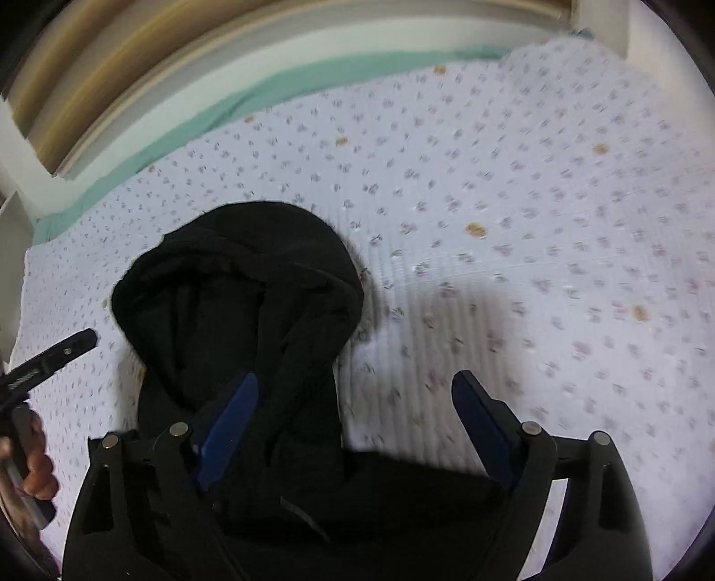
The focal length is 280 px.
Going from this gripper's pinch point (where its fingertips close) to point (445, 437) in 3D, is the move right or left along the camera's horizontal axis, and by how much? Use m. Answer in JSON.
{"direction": "right", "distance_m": 0.065}

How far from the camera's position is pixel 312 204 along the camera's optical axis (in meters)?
0.295

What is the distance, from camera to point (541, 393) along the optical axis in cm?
17.8

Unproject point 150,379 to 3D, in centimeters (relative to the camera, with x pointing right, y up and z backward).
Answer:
(-21.5, -8.2, -21.4)

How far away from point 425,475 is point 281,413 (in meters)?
0.116

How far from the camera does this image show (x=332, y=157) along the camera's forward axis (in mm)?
316

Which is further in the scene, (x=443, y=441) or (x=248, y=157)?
(x=248, y=157)

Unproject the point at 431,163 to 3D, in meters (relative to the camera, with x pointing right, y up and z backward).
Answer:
(0.083, 0.157, -0.282)

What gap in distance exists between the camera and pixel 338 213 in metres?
0.282

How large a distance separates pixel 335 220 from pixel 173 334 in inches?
7.99

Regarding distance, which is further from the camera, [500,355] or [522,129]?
[522,129]

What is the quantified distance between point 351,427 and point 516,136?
0.379m

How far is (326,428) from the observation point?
7.39 inches

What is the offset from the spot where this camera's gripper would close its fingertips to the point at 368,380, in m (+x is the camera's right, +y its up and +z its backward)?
(0.006, -0.028, -0.086)

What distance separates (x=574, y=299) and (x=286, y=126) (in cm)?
43.4

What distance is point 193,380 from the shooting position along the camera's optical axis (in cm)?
21.1

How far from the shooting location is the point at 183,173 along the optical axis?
0.370 m

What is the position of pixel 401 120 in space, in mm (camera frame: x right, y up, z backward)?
(56, 242, -312)

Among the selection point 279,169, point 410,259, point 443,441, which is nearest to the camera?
point 443,441

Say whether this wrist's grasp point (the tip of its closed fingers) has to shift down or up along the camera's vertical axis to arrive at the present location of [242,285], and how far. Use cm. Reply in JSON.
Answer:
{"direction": "up", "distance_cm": 4.9}

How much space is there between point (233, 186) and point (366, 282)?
24.7 cm

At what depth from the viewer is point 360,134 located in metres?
0.320

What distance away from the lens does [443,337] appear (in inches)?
8.48

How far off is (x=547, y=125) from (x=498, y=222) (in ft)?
0.660

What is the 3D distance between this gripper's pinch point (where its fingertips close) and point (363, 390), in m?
0.091

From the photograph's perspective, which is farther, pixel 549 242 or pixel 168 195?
pixel 168 195

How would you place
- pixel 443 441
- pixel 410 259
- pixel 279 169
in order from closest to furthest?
pixel 443 441 < pixel 410 259 < pixel 279 169
